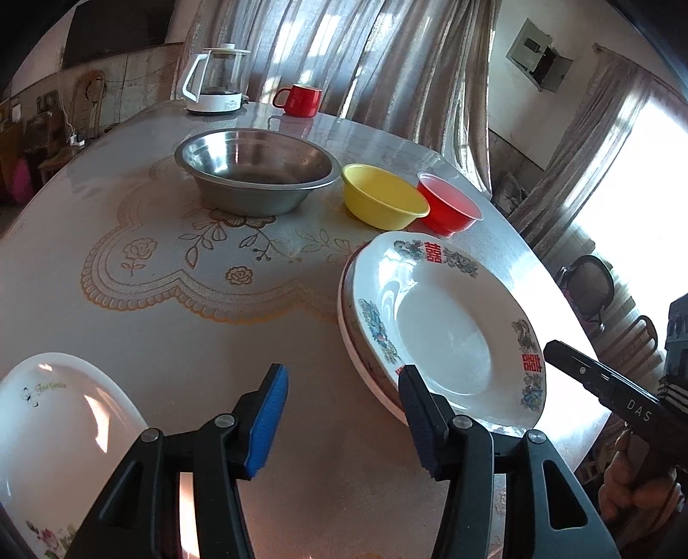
Tell me the distance from the camera to the surface at [468, 405].
[A] 17.0 centimeters [B] 35.5 centimeters [C] 155.3 centimeters [D] 74.3 centimeters
A
How far from the camera would you say the surface at [162, 422] is?
[A] 11.1 centimeters [B] 7.8 centimeters [C] 3.9 centimeters [D] 5.5 centimeters
A
What depth would a depth sensor at the camera report for the surface at [332, 395]?
[A] 9.3 centimeters [B] 16.0 centimeters
B
Is the surface at [376, 497] more than 7 centimeters from where the picture was taken?
[A] Yes [B] No
A
Can you estimate how far the surface at [468, 405] is from the surface at [376, 497]?
[A] 14.3 centimeters [B] 9.6 centimeters [C] 4.3 centimeters [D] 6.4 centimeters
B
How far off is the surface at [428, 379] from whoever took this picture?
[A] 10.7 centimeters [B] 31.4 centimeters [C] 6.2 centimeters [D] 18.3 centimeters
D
